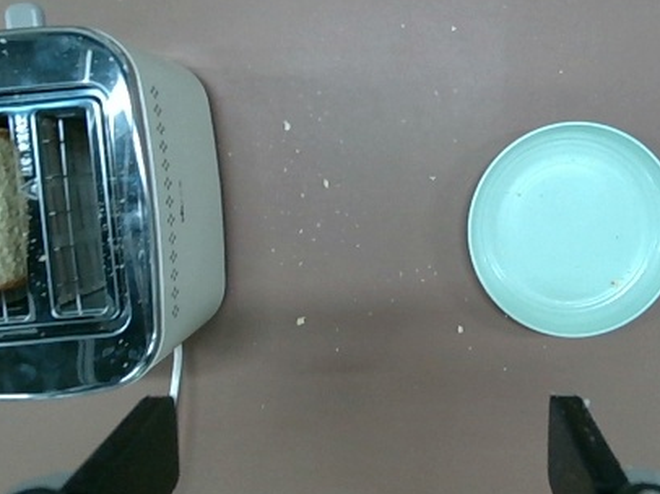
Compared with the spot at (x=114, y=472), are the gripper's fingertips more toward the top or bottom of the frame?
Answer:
Top.
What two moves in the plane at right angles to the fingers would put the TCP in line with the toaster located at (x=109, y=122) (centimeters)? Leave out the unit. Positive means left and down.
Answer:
18.4, -7.2
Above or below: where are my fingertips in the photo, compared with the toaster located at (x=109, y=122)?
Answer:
Below.
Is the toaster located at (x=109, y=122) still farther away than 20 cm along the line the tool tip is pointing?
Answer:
Yep.
